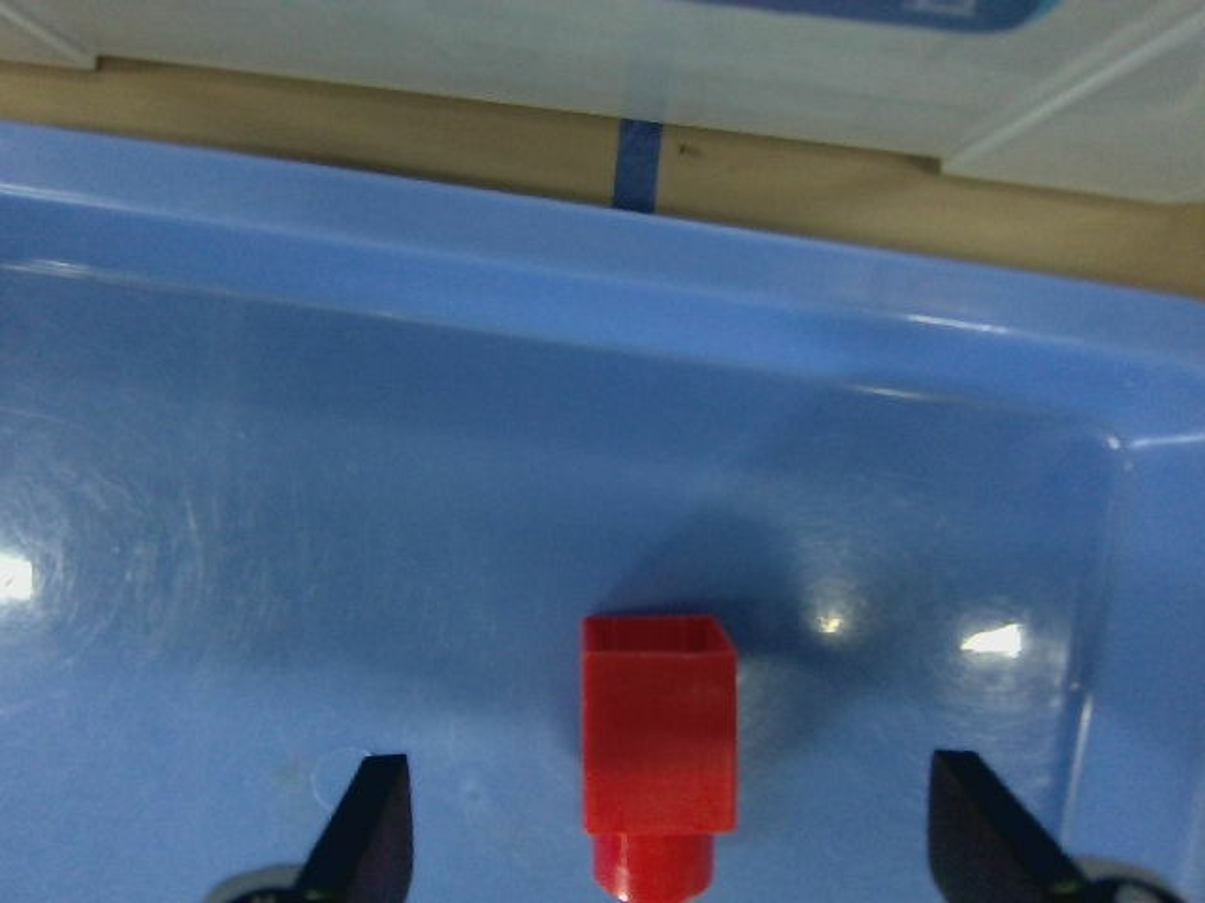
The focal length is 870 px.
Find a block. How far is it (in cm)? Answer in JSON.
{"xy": [654, 744], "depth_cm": 17.2}
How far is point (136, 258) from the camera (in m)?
0.191
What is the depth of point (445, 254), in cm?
17.4
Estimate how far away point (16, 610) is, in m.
0.200
